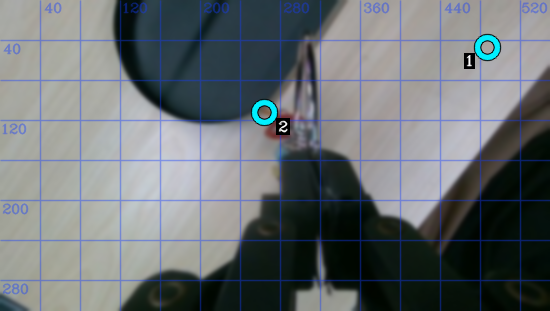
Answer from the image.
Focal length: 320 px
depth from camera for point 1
Approximately 30.2 centimetres

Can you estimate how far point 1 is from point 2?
Approximately 22.3 centimetres

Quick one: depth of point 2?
Approximately 30.4 centimetres

